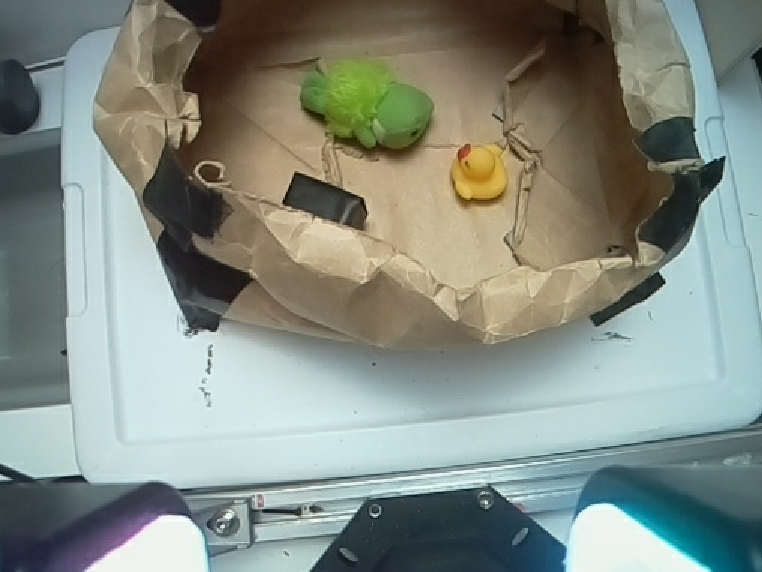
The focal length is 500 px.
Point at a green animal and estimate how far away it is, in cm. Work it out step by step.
Position in the image: (363, 105)
Edge pixels: (348, 136), (383, 66)
Size in pixels = sqrt((383 - 348)^2 + (136 - 66)^2) = 78 px
Physical size: about 4.6 cm
Depth = focal length * physical size / size in pixels = 500 * 4.6 / 78 = 29.5 cm
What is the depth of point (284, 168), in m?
0.32
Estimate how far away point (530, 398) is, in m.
0.31
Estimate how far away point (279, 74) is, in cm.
32.2
